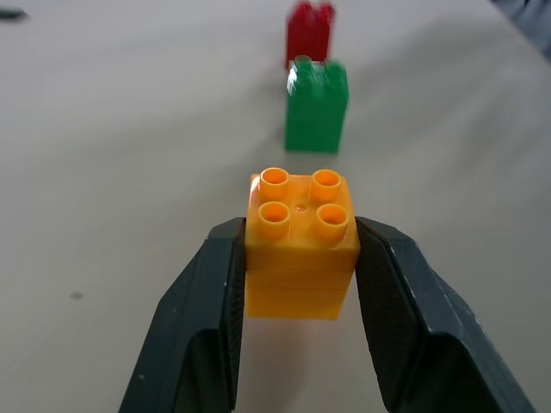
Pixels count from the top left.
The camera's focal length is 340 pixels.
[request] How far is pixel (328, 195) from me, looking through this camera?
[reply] From where the picture was taken, pixel (328, 195) is about 0.100 m away.
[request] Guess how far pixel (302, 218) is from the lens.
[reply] The range from the camera to pixel (302, 218) is 0.098 m.
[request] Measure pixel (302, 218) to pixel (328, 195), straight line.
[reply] The Euclidean distance from pixel (302, 218) to pixel (328, 195) measures 0.010 m.
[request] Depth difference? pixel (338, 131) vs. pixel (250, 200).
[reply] The difference in camera distance, pixel (338, 131) minus pixel (250, 200), is 0.079 m.
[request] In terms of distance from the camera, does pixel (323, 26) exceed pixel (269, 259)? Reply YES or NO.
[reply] YES
